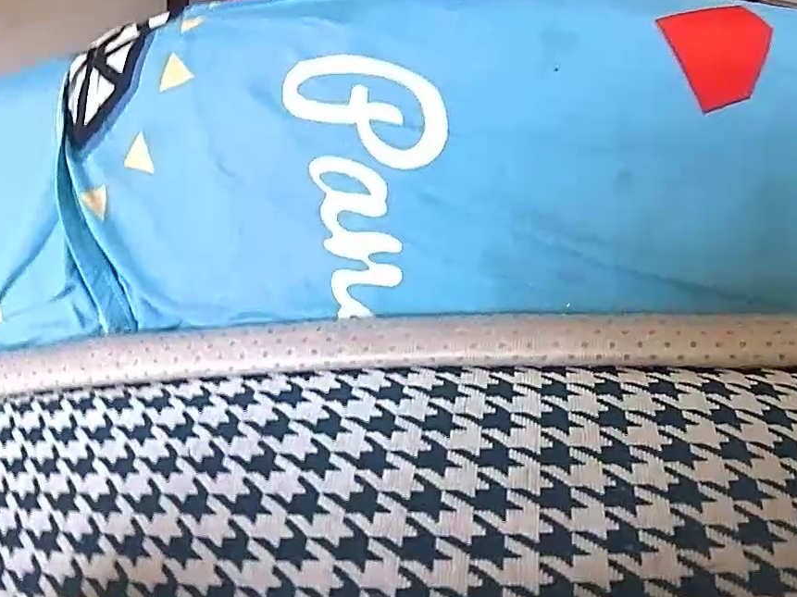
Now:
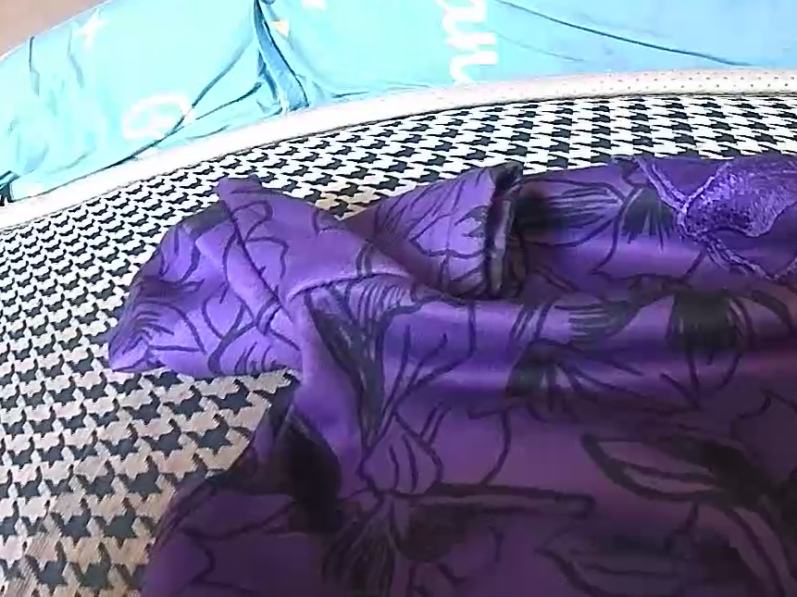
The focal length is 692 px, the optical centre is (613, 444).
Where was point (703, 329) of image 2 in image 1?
out of view
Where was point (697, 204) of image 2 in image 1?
out of view
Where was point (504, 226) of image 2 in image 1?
out of view
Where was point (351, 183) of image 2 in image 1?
[168, 573]
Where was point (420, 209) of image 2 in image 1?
out of view
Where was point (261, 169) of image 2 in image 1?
[61, 469]
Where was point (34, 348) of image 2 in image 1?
out of view
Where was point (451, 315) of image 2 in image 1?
out of view
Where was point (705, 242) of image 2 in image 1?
out of view
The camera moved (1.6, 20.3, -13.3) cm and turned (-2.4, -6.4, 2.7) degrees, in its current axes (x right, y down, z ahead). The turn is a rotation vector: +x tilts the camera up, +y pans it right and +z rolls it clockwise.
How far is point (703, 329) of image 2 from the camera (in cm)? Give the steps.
Same point in image 1: out of view, so can't triangulate
Estimated depth ~ 21.2 cm
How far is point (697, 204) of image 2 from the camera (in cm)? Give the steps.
Same point in image 1: out of view, so can't triangulate
Estimated depth ~ 26.0 cm
